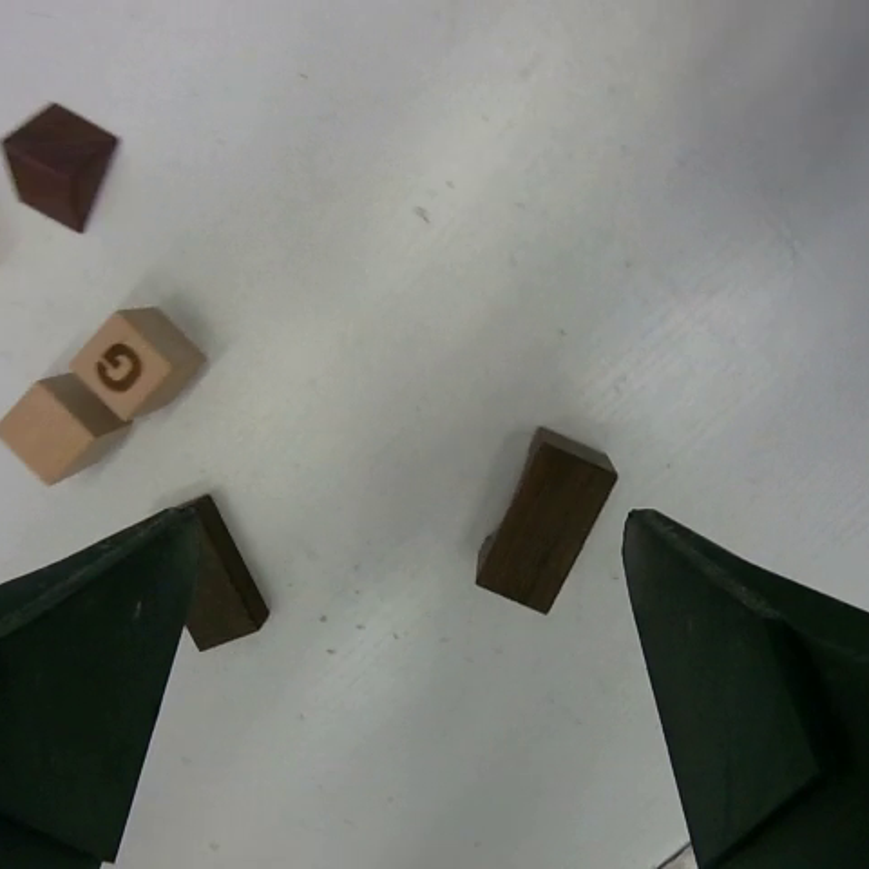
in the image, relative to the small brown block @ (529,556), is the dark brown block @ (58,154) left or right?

Left

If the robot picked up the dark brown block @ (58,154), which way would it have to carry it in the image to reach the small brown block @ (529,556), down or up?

Down

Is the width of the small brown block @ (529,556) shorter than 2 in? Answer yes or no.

Yes

